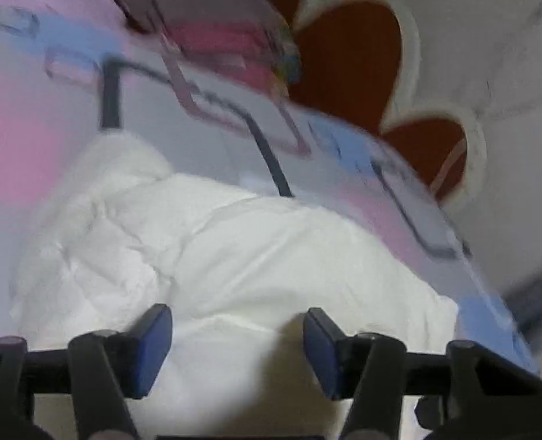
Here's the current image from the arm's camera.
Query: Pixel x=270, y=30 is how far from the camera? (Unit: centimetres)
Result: In camera coordinates, pixel x=270, y=30 has a depth of 144.2cm.
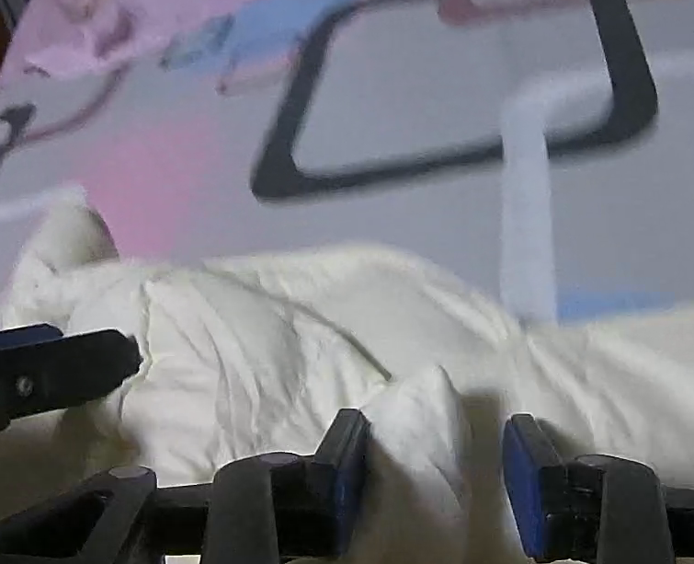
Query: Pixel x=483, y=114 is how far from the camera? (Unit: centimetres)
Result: In camera coordinates, pixel x=483, y=114 has a depth of 38.6cm.
